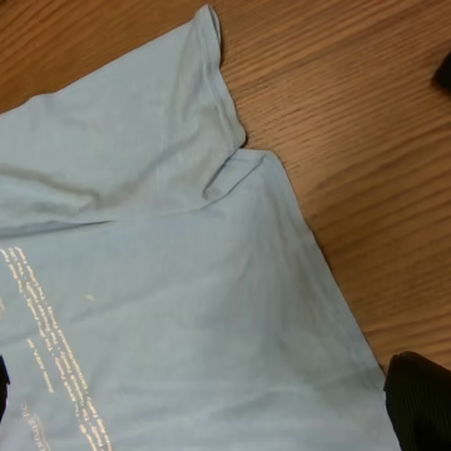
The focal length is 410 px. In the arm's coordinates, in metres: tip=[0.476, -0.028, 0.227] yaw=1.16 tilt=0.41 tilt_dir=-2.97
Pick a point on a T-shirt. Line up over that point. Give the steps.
T-shirt: at (83, 239)
Spot straight below the gripper: (265, 243)
Error right in the picture ≈ -0.161 m
Error up in the picture ≈ -0.004 m
Picture right, in the arm's axes = (cos(yaw), sin(yaw)) = (cos(1.16), sin(1.16)) = (0.399, 0.917)
Picture up, in the arm's axes = (-sin(yaw), cos(yaw)) = (-0.917, 0.399)
Move = error right × picture right + error up × picture up = -0.161 × (0.399, 0.917) + (-0.004) × (-0.917, 0.399) = (-0.061, -0.149) m
Goal = tip + move = (0.476, -0.028) + (-0.061, -0.149) = (0.415, -0.177) m
Distance to move = √((-0.061)² + (-0.149)²) = 0.161 m
Lined up before moving (within 0.02 m)? 0.161 ≥ 0.02, so no
